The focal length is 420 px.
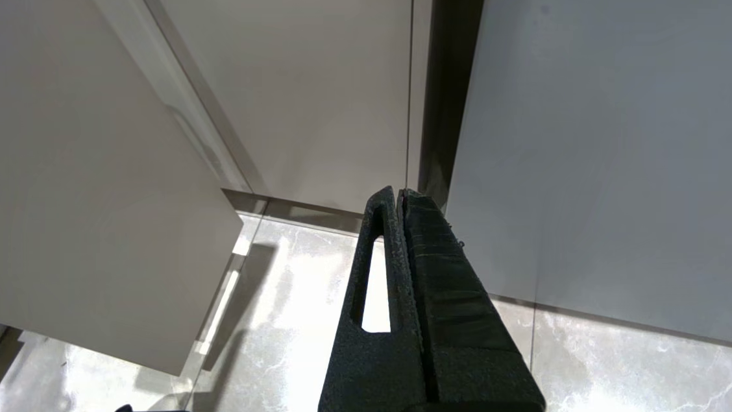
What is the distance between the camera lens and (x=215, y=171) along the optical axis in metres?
0.83

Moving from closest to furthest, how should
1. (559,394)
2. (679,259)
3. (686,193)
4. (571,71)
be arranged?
(571,71), (686,193), (679,259), (559,394)

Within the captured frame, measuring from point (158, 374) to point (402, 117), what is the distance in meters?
0.69

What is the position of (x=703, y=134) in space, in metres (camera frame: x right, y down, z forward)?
(0.294, -0.062, 0.359)

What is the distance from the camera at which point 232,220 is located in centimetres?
83.7

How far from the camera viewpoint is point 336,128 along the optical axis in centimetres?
60.8

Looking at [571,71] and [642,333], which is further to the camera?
[642,333]

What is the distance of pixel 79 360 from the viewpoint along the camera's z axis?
2.729 feet

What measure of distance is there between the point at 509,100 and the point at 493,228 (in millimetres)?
260

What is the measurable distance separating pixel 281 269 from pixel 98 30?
55.1 cm

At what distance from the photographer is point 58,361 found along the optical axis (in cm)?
83.4

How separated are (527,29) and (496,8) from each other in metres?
0.03

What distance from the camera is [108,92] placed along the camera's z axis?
45.9 cm

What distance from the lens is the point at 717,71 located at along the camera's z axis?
30.6 centimetres

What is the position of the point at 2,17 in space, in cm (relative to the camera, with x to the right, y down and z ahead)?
(-29.4, -15.3, 33.9)

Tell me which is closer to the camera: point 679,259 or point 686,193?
point 686,193

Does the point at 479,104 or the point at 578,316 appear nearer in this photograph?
the point at 479,104

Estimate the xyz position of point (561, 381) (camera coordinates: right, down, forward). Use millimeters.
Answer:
(382, 344, 796)

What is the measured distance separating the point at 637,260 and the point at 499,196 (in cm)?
24.3

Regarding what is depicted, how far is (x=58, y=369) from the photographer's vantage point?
82.8 cm

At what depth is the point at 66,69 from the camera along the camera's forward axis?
40.4cm

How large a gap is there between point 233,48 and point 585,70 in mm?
394

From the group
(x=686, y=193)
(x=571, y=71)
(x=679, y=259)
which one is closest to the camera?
(x=571, y=71)
